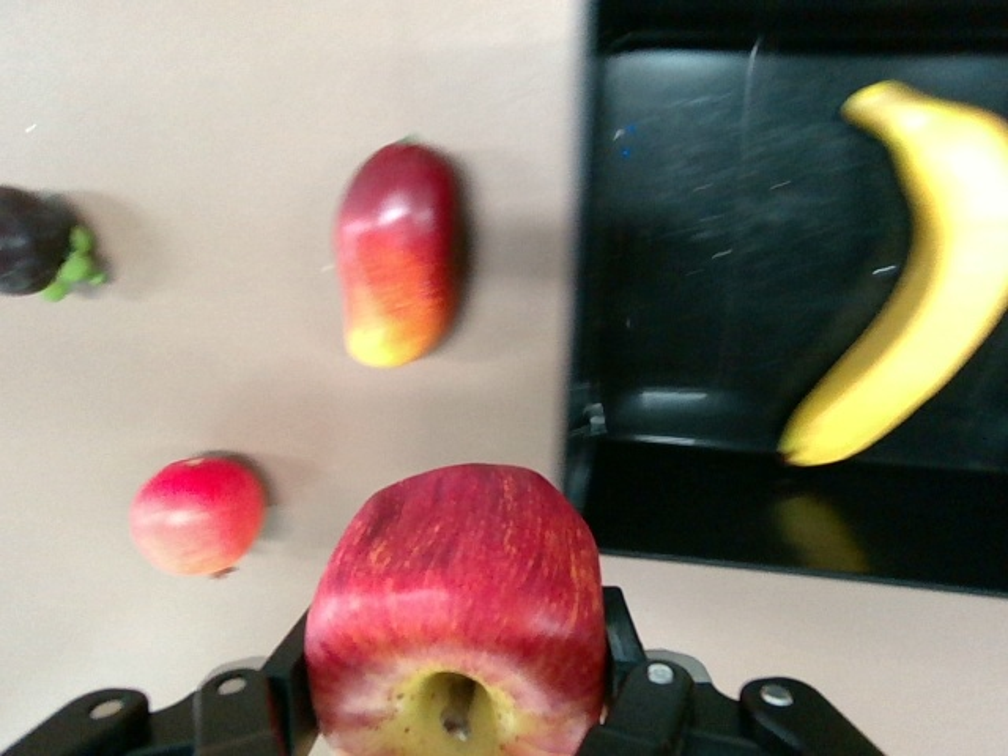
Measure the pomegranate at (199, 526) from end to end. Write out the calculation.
True span ≈ 7.7 cm
Edges: (199, 455), (199, 575)
Span in pixels = 575 - 455 = 120 px
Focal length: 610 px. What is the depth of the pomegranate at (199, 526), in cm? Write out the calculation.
Distance from the camera = focal length · true span / span in pixels = 610 · 7.7 / 120 = 39.1 cm
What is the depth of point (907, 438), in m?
0.35
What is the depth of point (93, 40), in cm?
32.9
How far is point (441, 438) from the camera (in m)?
0.40
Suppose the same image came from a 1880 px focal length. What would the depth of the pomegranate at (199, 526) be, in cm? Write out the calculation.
Distance from the camera = focal length · true span / span in pixels = 1880 · 7.7 / 120 = 120.6 cm
